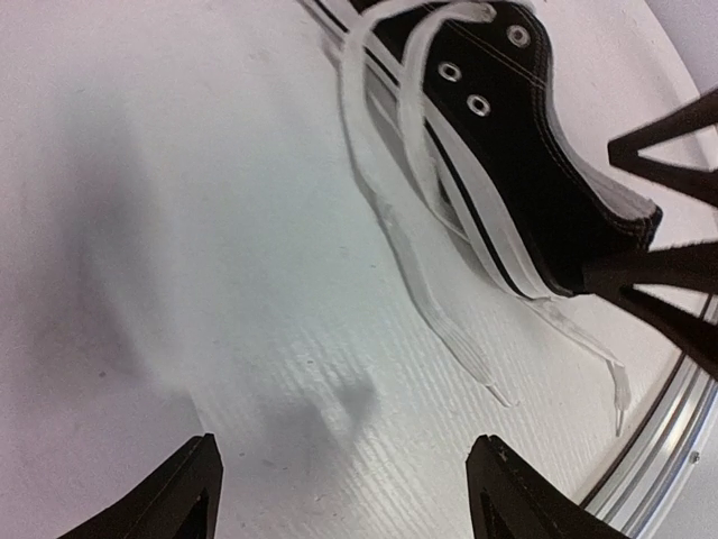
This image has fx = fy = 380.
1. Can you tell me how I should move the hand, sideways, vertically and forward or back, to get to the shoe @ 465,66? (Unit: metres) Round it.
0.04 right, 0.10 up and 0.09 forward
